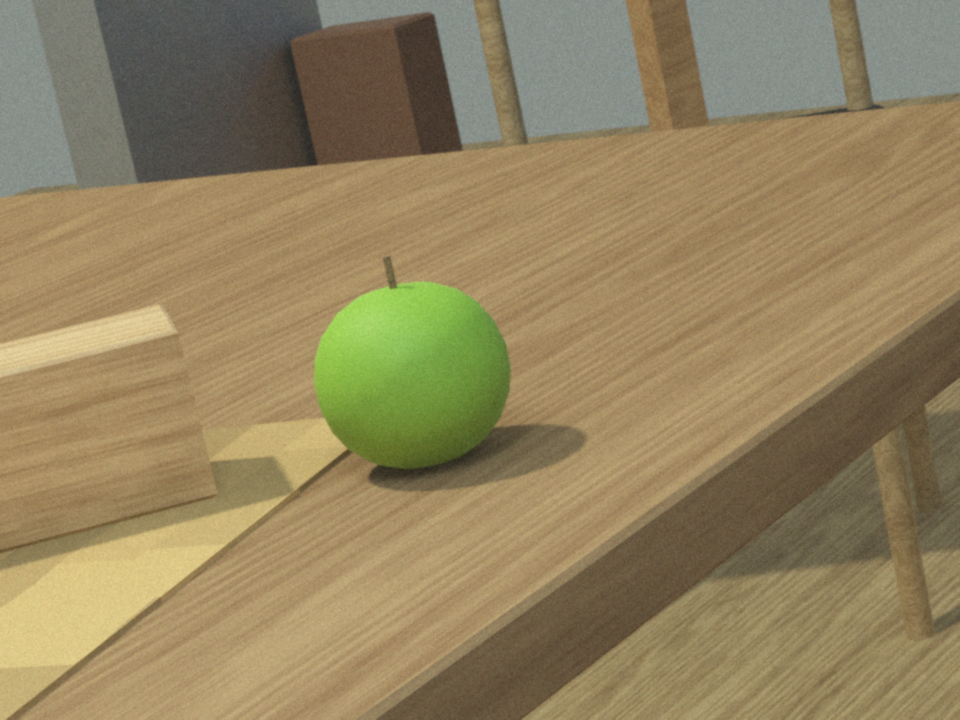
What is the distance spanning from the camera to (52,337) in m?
0.806

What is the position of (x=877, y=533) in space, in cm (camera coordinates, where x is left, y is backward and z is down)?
(-43.7, -275.6, 19.1)

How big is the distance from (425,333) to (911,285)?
0.689ft

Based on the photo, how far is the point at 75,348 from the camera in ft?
2.561

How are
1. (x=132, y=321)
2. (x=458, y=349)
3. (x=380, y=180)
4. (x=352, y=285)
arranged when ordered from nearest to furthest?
(x=458, y=349) < (x=132, y=321) < (x=352, y=285) < (x=380, y=180)

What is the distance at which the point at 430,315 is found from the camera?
757 millimetres

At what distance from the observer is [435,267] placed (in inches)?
42.82

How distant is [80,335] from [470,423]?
0.133 metres

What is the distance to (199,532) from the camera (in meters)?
0.756

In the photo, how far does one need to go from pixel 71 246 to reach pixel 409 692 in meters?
0.795

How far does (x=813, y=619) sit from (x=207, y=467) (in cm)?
182.1

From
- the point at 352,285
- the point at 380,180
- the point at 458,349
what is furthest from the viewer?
the point at 380,180

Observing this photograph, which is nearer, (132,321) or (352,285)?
(132,321)

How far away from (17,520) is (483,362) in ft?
0.504

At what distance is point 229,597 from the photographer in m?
0.693

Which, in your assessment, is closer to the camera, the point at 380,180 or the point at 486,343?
the point at 486,343

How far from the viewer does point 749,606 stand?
2617mm

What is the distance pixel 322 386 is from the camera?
2.517ft

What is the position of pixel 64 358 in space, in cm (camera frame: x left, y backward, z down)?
(12.8, -77.2, 0.0)

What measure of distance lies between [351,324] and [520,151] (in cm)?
60.0

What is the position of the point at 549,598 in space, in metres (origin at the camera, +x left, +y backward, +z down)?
(-0.018, -0.647, 0.062)

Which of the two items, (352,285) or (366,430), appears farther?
(352,285)

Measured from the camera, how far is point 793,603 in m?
2.599
